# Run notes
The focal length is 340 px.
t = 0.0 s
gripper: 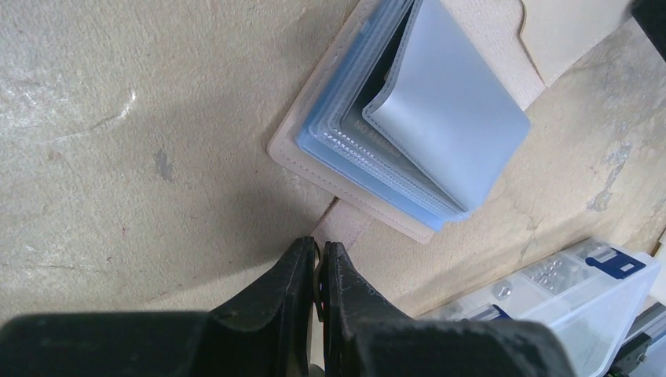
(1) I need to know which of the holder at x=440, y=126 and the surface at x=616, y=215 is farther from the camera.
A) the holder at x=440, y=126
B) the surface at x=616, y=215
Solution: B
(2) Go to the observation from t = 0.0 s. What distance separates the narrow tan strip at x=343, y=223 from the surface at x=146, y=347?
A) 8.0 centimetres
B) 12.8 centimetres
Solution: B
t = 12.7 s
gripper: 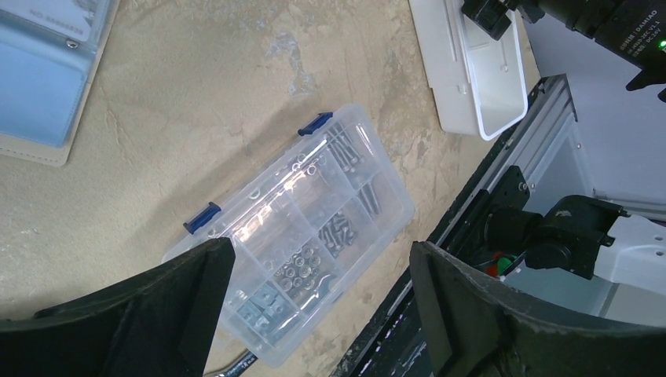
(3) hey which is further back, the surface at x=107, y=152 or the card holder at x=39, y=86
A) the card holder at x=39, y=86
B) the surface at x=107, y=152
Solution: B
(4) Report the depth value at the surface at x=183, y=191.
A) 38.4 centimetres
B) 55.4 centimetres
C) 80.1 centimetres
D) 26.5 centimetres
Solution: D
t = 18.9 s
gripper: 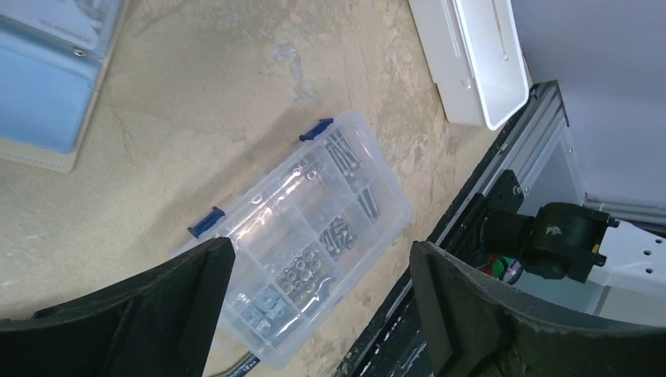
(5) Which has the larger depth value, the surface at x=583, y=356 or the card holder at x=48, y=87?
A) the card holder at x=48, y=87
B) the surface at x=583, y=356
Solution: A
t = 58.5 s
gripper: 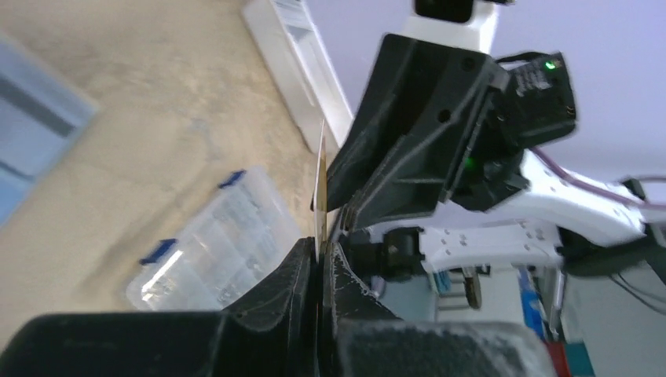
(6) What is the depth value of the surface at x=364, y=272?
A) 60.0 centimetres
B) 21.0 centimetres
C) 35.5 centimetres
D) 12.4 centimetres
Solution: A
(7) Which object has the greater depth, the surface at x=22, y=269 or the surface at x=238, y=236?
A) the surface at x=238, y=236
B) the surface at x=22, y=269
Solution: A
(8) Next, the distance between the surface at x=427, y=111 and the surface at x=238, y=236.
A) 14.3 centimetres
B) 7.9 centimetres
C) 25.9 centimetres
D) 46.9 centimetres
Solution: C
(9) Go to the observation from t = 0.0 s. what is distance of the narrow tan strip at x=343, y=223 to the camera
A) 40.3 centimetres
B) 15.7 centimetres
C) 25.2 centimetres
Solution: B
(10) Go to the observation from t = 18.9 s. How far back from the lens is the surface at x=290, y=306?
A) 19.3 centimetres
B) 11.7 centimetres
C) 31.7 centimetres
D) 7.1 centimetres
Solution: C
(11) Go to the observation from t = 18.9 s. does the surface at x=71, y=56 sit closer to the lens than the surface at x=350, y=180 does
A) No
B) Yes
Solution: B
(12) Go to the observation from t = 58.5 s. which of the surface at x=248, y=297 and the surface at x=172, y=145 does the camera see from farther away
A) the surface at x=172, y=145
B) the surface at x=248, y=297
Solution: A
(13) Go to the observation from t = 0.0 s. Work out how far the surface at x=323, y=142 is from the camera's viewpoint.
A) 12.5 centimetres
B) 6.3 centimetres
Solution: A
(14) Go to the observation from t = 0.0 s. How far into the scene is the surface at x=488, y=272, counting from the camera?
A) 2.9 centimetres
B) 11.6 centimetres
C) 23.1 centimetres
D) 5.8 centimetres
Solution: C
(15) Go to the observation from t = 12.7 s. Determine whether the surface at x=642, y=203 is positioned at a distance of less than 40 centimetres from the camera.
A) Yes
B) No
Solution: B
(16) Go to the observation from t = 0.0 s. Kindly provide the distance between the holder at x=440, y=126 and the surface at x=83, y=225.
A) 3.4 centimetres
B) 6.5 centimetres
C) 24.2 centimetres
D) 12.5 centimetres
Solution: D
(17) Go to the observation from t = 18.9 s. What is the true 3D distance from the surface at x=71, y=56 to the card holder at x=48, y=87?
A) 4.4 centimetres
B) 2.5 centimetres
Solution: B
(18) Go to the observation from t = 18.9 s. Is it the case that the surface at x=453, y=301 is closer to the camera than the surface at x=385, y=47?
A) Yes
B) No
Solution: A
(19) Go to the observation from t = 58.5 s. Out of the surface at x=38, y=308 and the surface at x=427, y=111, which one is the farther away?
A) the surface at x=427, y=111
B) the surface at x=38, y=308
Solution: B
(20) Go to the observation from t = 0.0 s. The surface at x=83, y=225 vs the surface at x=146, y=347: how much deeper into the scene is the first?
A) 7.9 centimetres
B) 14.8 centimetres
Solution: A
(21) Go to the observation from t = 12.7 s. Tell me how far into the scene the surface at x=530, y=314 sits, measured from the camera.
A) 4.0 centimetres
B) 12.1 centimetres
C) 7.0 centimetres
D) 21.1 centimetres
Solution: C
